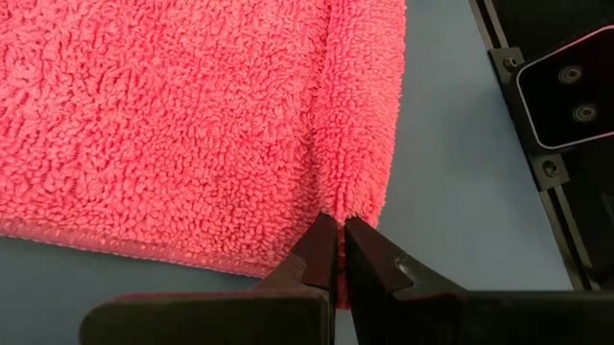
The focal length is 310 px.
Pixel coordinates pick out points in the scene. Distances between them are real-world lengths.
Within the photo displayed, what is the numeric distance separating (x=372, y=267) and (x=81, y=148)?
0.086 m

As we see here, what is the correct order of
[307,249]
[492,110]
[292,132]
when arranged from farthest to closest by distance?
[492,110] > [292,132] > [307,249]

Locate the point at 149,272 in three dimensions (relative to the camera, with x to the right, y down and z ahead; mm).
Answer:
(-47, 29, 91)

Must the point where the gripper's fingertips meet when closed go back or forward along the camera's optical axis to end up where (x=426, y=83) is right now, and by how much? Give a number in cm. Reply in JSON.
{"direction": "forward", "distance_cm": 3.3}

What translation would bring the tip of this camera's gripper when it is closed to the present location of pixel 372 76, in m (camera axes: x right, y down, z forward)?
(0.014, -0.056, 0.007)

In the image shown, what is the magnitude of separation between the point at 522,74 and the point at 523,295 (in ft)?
0.537

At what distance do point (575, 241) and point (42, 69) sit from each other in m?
0.234

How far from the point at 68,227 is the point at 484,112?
170mm

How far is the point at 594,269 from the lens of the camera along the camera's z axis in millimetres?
158

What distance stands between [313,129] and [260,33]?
0.135 feet

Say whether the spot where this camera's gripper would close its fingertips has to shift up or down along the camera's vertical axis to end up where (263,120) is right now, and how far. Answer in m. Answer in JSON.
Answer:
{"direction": "up", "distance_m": 0.037}

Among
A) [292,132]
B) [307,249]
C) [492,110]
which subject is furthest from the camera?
[492,110]

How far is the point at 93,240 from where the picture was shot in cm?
8.4

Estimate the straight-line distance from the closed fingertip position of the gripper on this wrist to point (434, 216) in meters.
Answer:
0.046

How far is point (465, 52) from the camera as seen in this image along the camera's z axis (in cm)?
15.3

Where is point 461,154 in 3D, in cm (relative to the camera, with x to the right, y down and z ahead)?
(6.9, -0.9, 14.0)

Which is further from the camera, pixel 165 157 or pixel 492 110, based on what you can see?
pixel 492 110

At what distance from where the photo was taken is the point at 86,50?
0.094 m

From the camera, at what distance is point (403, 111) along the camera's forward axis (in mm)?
136

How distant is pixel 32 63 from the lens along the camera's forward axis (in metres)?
0.089

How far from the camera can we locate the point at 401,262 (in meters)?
0.070

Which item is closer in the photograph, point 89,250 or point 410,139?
point 89,250

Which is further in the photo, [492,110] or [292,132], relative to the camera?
[492,110]

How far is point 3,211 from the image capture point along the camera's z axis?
0.078 metres

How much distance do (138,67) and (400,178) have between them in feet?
0.340

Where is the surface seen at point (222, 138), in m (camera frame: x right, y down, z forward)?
(-0.028, -0.012, 0.099)

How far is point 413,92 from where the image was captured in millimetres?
139
